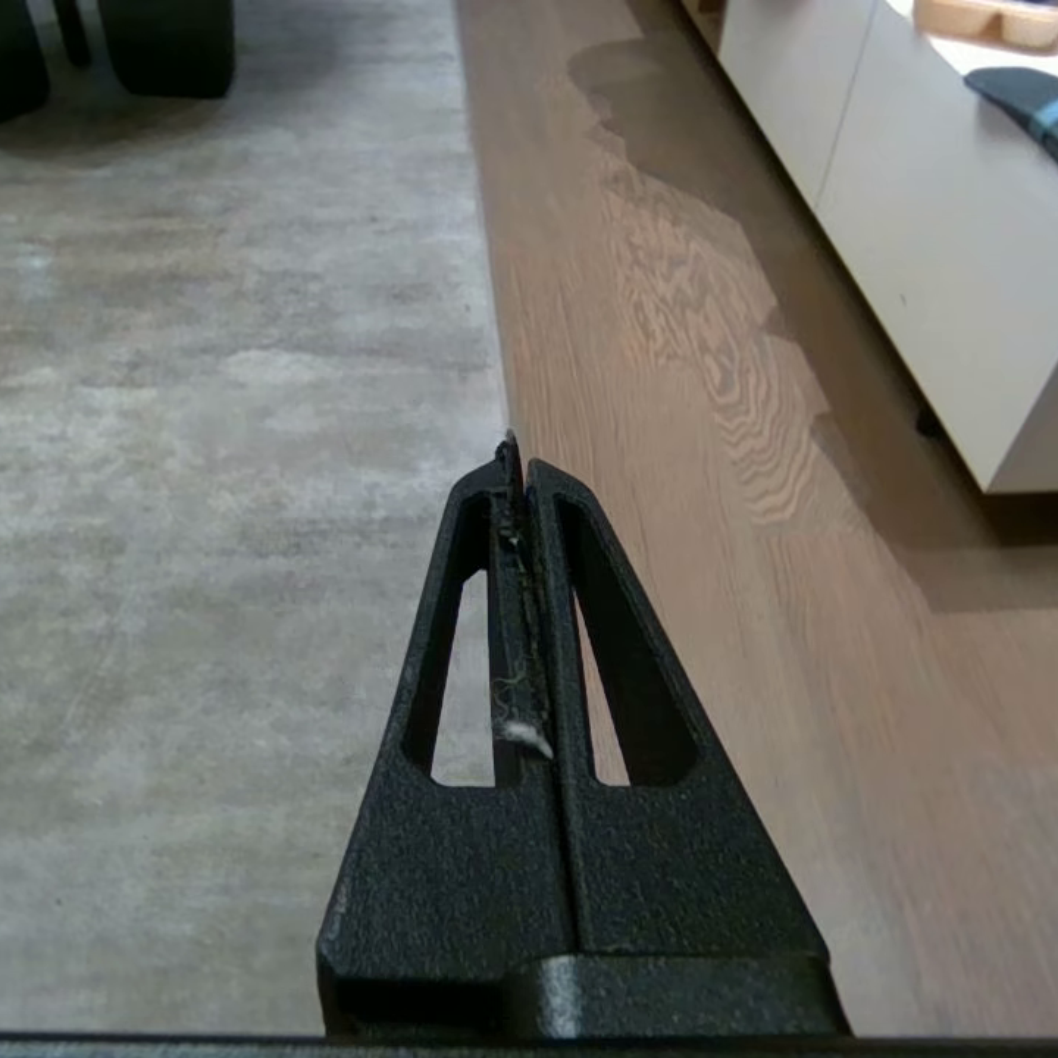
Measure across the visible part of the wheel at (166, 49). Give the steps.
Actual size ≈ 25.1 cm
Endpoints: (108, 49), (234, 49)
Apparent size = 234 - 108 = 126 px
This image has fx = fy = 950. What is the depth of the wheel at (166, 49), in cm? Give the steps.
Distance = focal length × actual size / apparent size = 950 × 25.1 / 126 = 189.2 cm
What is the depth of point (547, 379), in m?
1.285
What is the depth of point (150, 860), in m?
0.836
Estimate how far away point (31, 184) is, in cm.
166.6
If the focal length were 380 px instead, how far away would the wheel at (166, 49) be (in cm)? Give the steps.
Distance = focal length × actual size / apparent size = 380 × 25.1 / 126 = 75.7 cm
